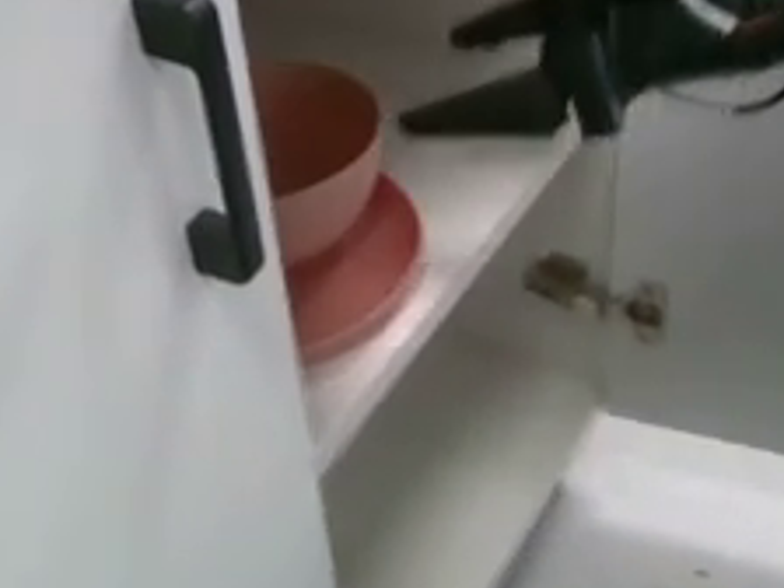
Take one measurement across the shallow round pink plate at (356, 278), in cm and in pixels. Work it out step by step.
Real size ≈ 4.7 cm
Edges: (329, 253), (393, 314)
Apparent size = sqrt((393 - 329)^2 + (314 - 253)^2) = 88 px
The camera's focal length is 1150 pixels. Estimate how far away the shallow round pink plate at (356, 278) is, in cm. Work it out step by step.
Depth = focal length * real size / apparent size = 1150 * 4.7 / 88 = 61.4 cm
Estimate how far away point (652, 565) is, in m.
0.901
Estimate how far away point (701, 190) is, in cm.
75.9
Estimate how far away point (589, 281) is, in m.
0.833
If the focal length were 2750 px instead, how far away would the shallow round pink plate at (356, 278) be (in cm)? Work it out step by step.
Depth = focal length * real size / apparent size = 2750 * 4.7 / 88 = 146.9 cm
